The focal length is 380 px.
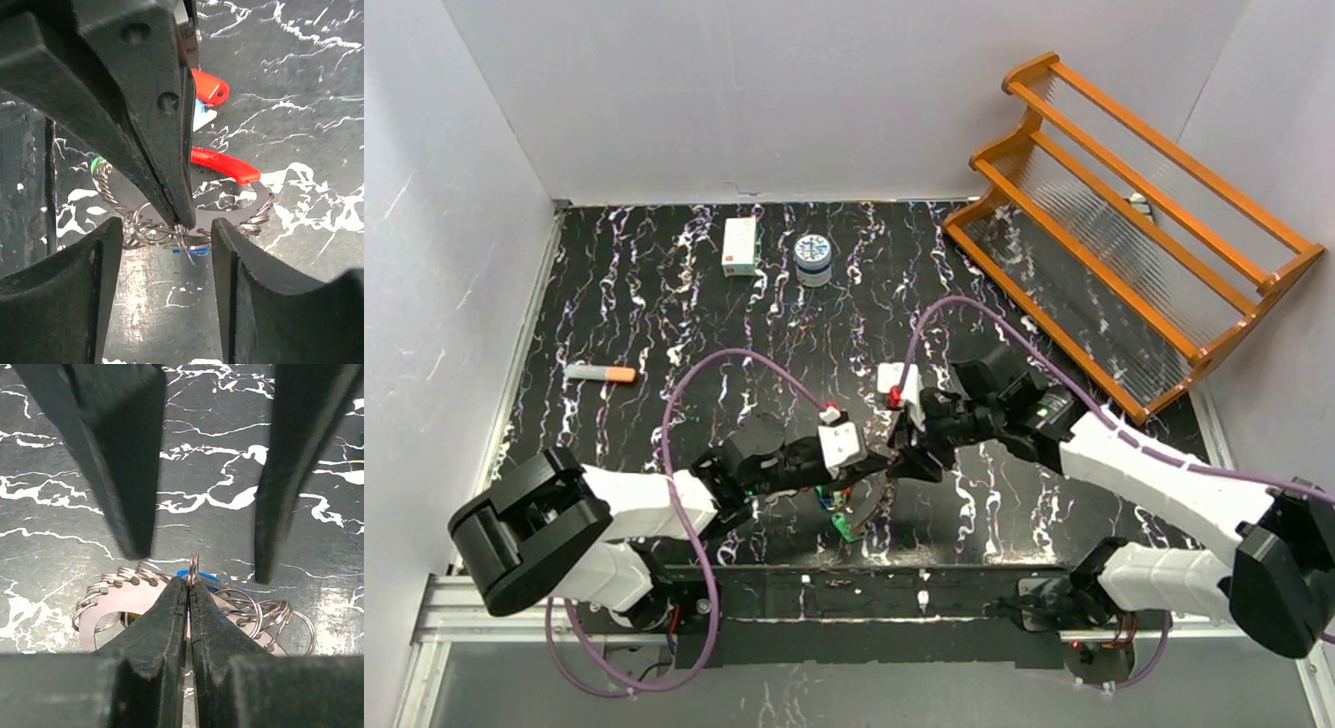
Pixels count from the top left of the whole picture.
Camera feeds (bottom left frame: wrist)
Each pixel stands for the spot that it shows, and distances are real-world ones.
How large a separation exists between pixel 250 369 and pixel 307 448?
1.015ft

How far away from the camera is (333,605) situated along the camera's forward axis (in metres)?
0.235

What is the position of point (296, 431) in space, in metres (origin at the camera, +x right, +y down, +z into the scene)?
(0.024, -0.024, 0.078)

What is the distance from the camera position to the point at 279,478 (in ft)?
0.287

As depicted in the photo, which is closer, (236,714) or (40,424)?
(236,714)

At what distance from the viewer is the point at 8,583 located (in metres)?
0.269

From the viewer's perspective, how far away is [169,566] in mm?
262

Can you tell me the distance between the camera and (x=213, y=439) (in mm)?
313

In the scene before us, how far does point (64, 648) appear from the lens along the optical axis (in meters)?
0.241

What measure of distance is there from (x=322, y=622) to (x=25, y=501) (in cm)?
23.6

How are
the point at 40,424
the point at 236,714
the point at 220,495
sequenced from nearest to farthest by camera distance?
1. the point at 236,714
2. the point at 220,495
3. the point at 40,424

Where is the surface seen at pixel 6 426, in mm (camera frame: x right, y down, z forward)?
(-159, -109, 350)

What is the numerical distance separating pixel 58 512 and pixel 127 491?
197 mm

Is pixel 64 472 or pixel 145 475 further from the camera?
pixel 64 472

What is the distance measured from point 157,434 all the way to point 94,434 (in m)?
0.036

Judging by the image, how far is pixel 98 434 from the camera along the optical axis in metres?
0.096

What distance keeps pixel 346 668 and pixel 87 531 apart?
26.5 cm

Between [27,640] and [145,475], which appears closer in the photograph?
[145,475]

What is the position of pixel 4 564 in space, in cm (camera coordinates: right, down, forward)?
(-12.6, 1.3, 27.7)

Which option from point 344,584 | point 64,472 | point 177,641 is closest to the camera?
point 177,641

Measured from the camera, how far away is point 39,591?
0.864ft

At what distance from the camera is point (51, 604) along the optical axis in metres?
0.257

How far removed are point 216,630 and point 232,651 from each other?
0.013 m
